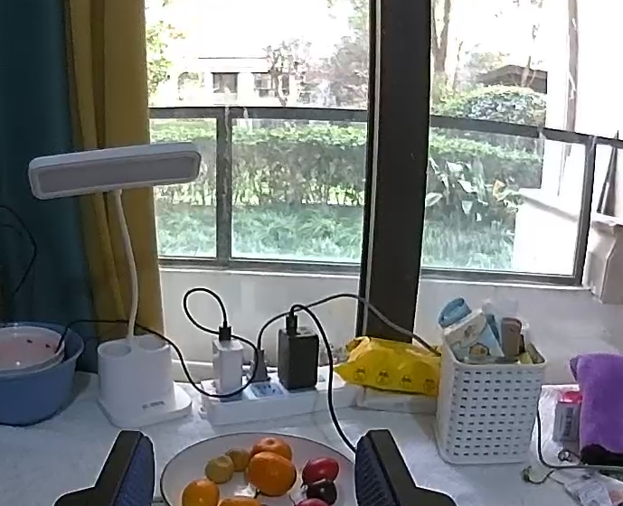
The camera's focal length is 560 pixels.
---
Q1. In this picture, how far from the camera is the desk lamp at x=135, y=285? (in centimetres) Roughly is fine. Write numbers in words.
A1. fifty-nine centimetres

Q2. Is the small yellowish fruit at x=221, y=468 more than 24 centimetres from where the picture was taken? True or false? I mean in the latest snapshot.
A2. true

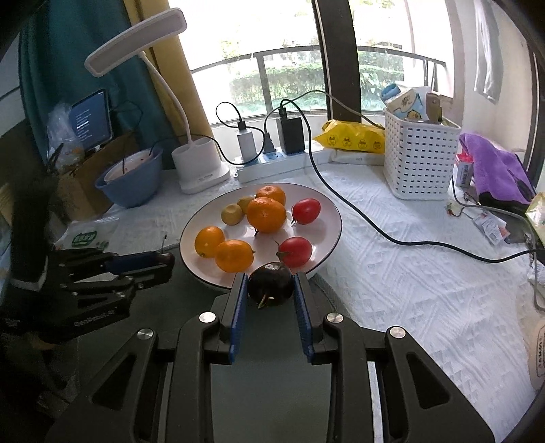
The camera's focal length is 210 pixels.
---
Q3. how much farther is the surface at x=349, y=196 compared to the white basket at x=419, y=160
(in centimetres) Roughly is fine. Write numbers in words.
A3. seven centimetres

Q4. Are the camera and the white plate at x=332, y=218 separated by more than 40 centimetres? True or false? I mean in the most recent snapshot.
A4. false

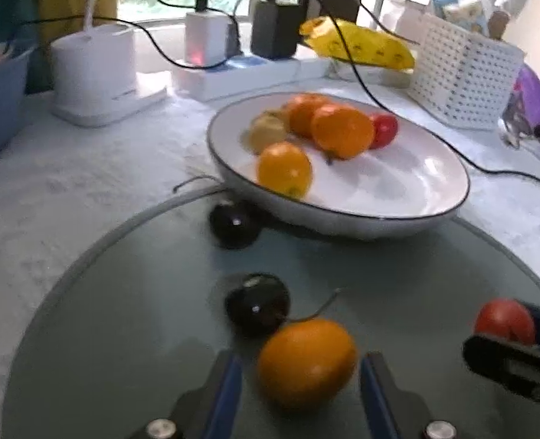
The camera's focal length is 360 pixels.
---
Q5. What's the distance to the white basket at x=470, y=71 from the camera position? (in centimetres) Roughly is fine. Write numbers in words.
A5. thirty-two centimetres

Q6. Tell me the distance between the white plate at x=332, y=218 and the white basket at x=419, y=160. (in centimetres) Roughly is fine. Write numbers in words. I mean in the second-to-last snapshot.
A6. fifteen centimetres

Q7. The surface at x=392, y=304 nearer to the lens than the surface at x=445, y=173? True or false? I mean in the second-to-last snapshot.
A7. true

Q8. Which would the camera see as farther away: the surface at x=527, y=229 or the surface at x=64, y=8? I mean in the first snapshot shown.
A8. the surface at x=527, y=229

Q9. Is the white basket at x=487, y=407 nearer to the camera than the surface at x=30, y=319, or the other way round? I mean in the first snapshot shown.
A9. the white basket at x=487, y=407

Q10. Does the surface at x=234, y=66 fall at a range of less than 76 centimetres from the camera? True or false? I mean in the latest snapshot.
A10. true

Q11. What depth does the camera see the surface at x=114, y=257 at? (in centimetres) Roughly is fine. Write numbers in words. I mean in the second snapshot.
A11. sixteen centimetres

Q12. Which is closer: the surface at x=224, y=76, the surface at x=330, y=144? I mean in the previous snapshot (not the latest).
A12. the surface at x=330, y=144

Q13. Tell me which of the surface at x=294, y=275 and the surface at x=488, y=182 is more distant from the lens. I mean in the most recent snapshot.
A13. the surface at x=488, y=182

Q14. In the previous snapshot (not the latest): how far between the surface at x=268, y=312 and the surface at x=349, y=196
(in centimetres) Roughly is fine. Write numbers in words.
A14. twenty centimetres

